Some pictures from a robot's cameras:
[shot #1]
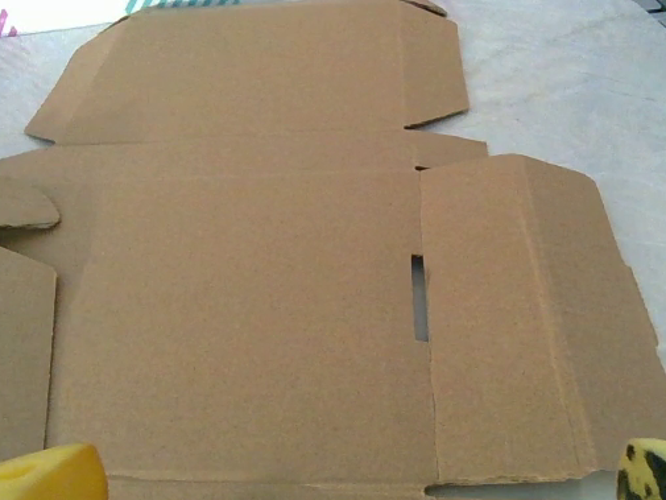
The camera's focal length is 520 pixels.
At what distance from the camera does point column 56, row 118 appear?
Around 313 millimeters.
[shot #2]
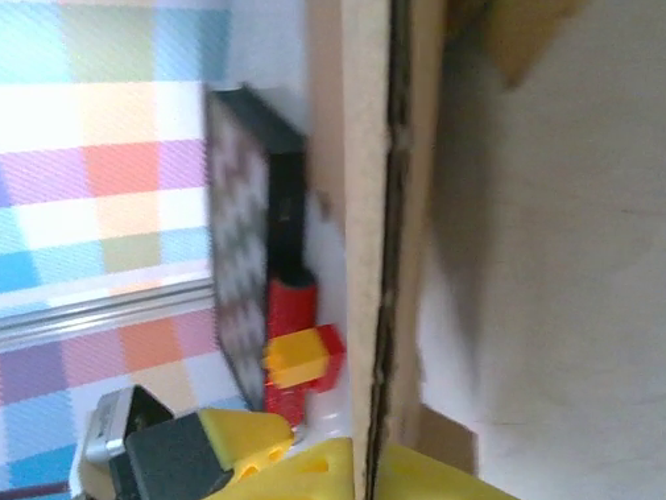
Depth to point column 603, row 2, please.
I'd estimate 186 millimeters.
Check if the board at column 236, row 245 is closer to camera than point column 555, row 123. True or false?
False.
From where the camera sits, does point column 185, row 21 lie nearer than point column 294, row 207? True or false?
False.
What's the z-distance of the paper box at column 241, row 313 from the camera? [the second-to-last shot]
Depth: 193 millimeters.
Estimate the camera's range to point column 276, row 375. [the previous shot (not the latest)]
Close to 175 millimeters.
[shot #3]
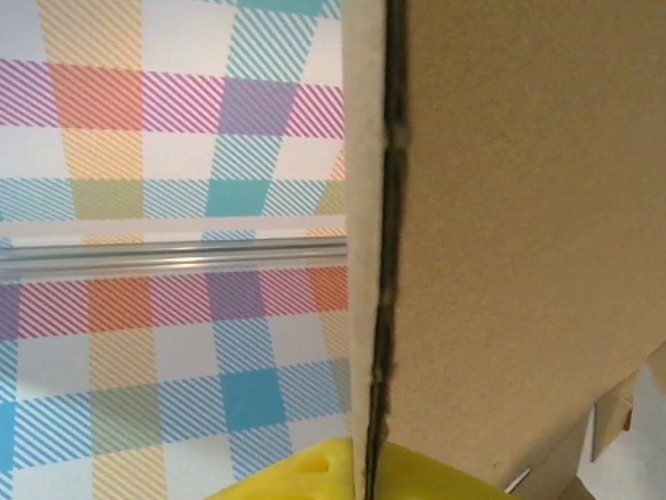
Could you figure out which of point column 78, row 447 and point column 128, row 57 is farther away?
Point column 78, row 447 is deeper.
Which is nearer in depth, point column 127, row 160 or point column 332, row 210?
Closer: point column 127, row 160
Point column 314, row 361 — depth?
Point column 314, row 361 sits about 827 millimeters away.
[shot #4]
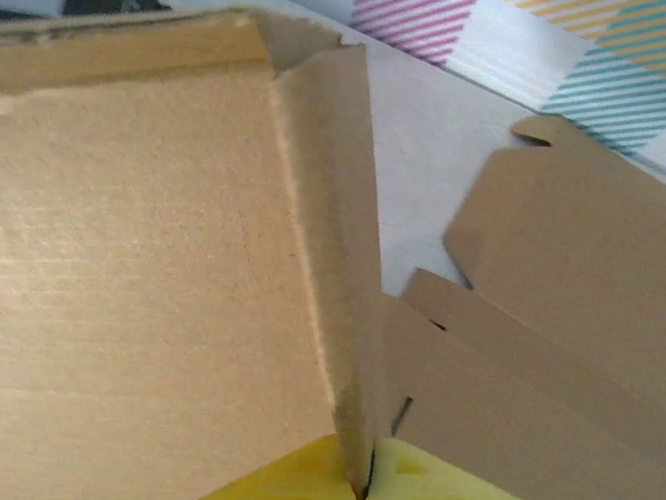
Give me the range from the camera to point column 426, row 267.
The camera is 372 millimeters from point column 426, row 267.
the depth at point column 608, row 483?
323 millimeters from the camera.
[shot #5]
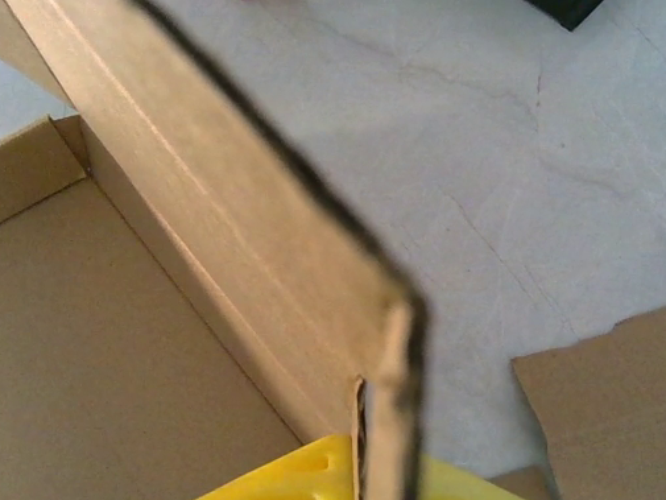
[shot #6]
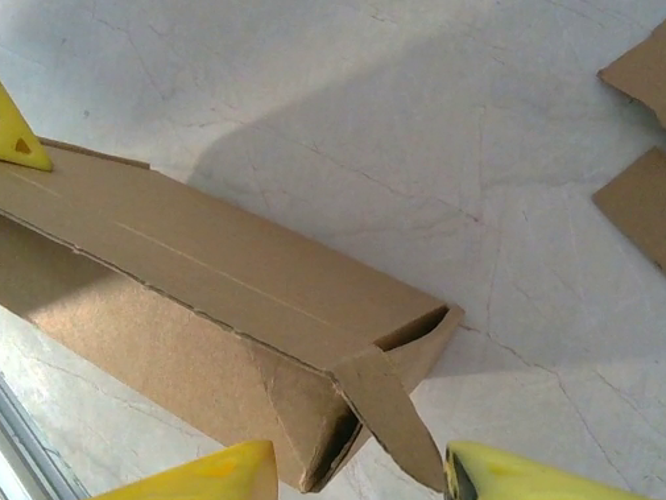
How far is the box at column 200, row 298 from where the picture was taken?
Looks like 121 millimeters.
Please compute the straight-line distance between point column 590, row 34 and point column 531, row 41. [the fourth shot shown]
roughly 40 millimeters
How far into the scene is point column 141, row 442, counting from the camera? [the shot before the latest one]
Approximately 219 millimeters.
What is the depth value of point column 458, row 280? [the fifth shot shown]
Around 230 millimeters.
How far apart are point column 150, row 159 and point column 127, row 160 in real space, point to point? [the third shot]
It comes to 27 millimeters.
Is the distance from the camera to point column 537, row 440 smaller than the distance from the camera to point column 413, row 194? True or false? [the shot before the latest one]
True.
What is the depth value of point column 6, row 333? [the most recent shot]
360 millimeters from the camera.
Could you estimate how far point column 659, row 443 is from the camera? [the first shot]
82 millimeters.
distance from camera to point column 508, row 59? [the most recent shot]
About 261 millimeters.
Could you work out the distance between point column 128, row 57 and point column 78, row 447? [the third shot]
Roughly 485 millimeters in a straight line.
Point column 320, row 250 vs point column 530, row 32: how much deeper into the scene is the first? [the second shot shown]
Just about 239 millimeters.
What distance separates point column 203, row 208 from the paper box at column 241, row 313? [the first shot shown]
They're about 62 millimeters apart.
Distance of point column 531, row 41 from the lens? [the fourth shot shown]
About 382 millimeters.
